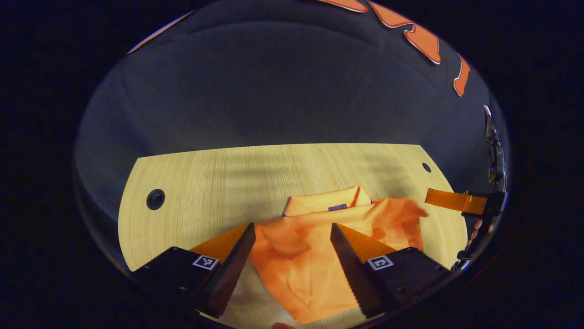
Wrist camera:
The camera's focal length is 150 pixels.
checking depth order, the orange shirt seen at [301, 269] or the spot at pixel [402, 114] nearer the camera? the orange shirt seen at [301, 269]
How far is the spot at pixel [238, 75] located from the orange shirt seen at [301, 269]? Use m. 0.364 m
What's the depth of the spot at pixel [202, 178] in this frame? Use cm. 25.6 cm
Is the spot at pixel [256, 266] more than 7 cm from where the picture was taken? yep
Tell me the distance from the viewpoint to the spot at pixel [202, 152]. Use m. 0.302 m
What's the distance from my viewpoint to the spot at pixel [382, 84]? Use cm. 23.9 cm
